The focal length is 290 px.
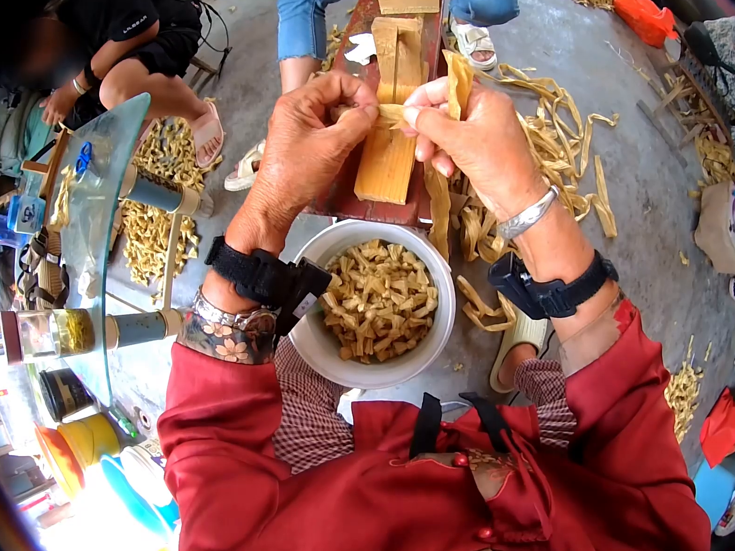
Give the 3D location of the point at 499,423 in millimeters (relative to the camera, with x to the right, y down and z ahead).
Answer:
(173, 201, 321)

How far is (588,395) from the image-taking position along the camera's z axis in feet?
0.568

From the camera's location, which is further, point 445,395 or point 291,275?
point 445,395

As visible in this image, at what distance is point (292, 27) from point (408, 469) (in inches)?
31.39

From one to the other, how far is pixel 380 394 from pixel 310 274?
1.749ft

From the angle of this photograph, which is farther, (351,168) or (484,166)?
(351,168)

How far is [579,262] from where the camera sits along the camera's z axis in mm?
162

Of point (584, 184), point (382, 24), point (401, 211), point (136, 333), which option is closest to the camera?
point (382, 24)

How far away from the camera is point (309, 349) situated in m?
0.468

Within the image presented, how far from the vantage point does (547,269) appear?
0.176 m

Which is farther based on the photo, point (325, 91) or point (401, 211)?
point (401, 211)

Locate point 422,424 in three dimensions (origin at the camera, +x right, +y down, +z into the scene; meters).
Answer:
(0.069, 0.196, 0.338)

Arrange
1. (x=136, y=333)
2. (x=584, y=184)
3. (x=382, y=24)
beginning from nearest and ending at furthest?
(x=382, y=24), (x=136, y=333), (x=584, y=184)

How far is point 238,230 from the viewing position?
0.187 metres

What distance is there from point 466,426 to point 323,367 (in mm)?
239

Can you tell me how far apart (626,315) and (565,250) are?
0.082m

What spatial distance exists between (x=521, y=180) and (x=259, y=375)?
0.776ft

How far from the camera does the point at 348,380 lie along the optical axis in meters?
0.434

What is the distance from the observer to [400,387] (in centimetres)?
66.7

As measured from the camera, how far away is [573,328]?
18.2 cm

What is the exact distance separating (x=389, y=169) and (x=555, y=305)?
0.575 feet

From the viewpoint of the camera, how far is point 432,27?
0.247 meters

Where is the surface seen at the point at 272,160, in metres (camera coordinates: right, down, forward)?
(-0.065, -0.077, 0.176)
